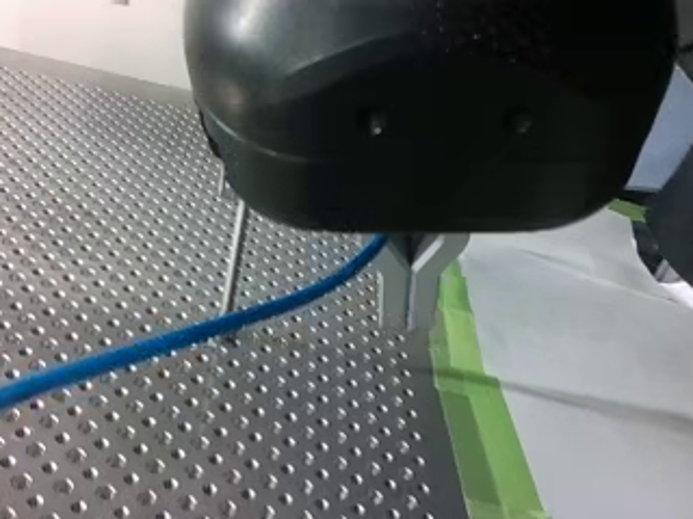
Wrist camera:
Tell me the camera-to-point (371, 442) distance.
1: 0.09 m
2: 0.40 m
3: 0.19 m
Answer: 2: 0.40 m
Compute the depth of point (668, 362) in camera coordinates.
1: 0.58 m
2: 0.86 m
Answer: 1: 0.58 m
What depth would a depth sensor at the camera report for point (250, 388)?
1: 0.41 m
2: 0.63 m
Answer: 1: 0.41 m
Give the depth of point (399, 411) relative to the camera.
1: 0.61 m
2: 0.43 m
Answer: 2: 0.43 m
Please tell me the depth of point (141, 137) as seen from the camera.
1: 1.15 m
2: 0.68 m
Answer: 2: 0.68 m
